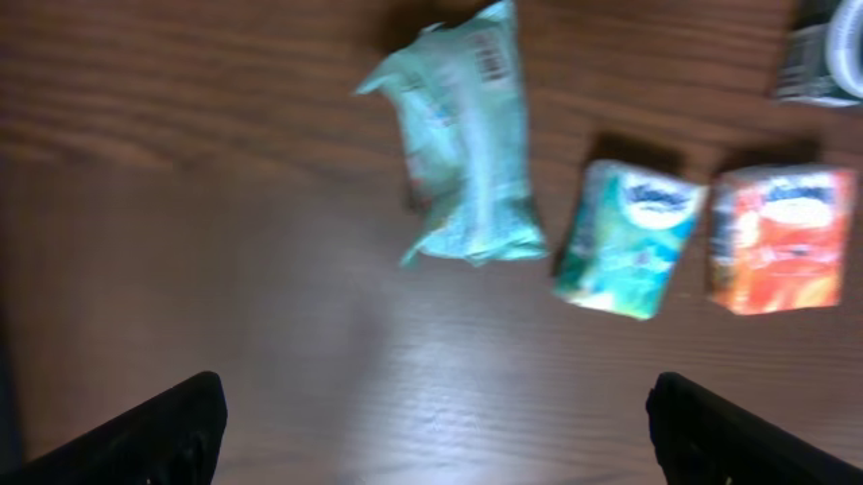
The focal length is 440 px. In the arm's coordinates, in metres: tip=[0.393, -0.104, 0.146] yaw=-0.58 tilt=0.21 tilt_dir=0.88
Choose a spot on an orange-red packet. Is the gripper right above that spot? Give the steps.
Orange-red packet: pixel (784, 208)
Spot straight below the gripper: (427, 253)
Offset right in the picture ≈ 0.176 m
Offset up in the picture ≈ 0.023 m
Picture right, in the arm's axes = (cos(yaw), sin(yaw)) = (cos(-0.58), sin(-0.58)) = (0.836, -0.548)
Picture up, in the arm's axes = (-sin(yaw), cos(yaw)) = (0.548, 0.836)
Move = offset right × picture right + offset up × picture up = 0.176 × (0.836, -0.548) + 0.023 × (0.548, 0.836) = (0.160, -0.077) m
Goal = tip + move = (0.393, -0.104) + (0.160, -0.077) = (0.553, -0.181) m
Length of the move = √(0.160² + (-0.077)²) = 0.178 m
Lined up (within 0.02 m)? 0.178 ≥ 0.02, so no
